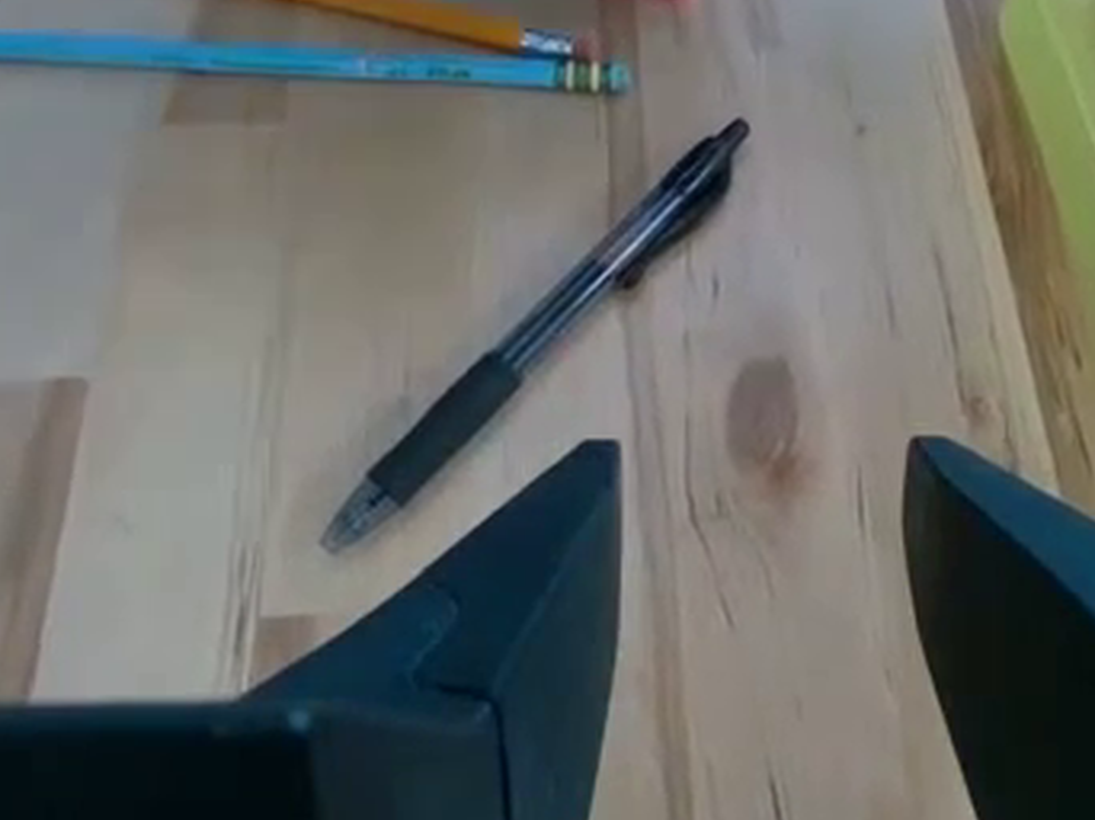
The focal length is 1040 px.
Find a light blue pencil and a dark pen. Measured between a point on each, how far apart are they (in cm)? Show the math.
Light blue pencil: pixel (110, 52), depth ≈ 27.5 cm
Dark pen: pixel (686, 196), depth ≈ 25.9 cm
Gap across the image ≈ 15.8 cm
Depth gap = 27.5 - 25.9 = 1.6 cm
Distance = √(gap across the image² + depth gap²) = √(15.8² + 1.6²) = 15.9 cm
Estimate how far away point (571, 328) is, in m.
0.25
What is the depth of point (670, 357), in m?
0.24
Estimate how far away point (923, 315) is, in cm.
25.2
